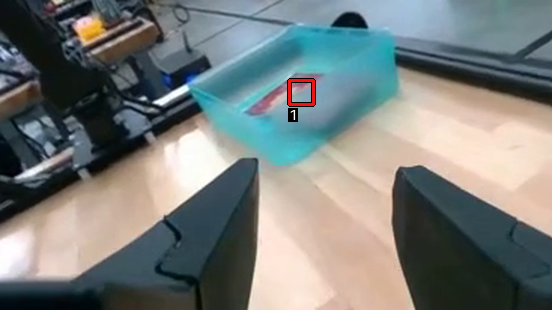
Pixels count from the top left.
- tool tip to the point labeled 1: 38.2 cm
